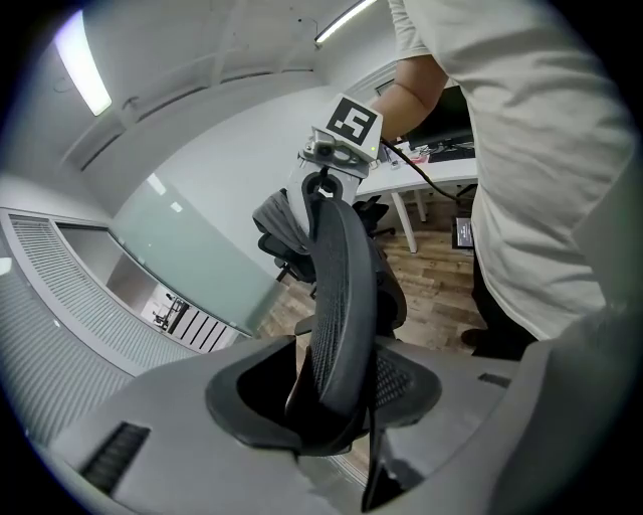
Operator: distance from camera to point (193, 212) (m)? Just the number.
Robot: 1.68
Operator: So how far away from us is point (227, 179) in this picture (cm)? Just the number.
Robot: 192
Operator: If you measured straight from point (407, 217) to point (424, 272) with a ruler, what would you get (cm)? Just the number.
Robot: 55
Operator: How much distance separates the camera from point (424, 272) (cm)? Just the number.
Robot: 130
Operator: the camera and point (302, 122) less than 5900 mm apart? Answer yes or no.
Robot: yes
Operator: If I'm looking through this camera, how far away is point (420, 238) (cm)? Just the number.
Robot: 156
